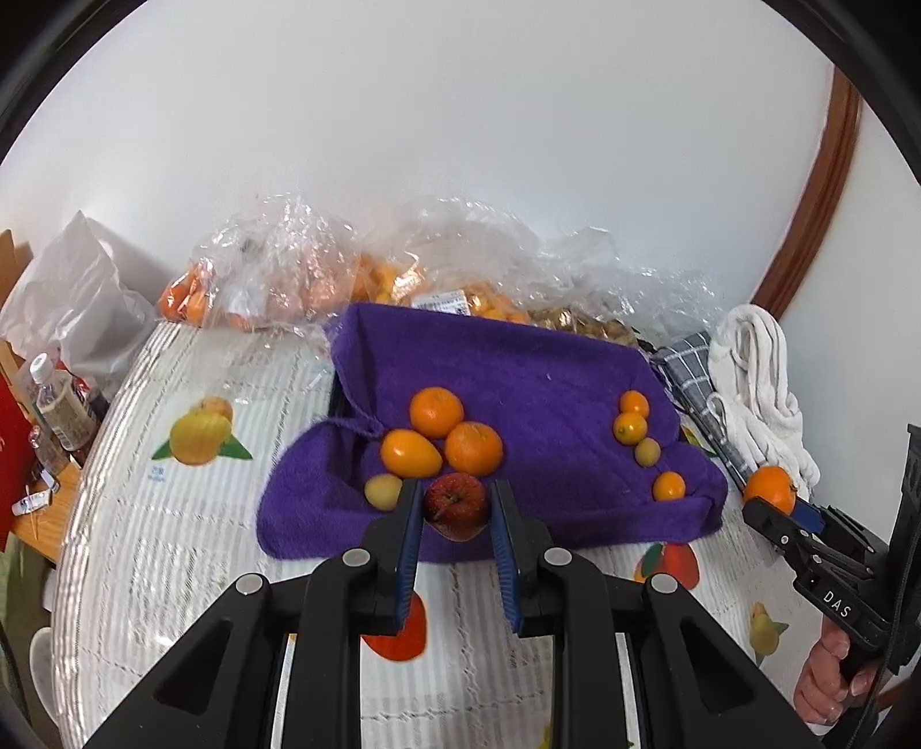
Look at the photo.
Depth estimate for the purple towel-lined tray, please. 34.4 centimetres
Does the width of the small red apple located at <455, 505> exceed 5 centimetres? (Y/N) N
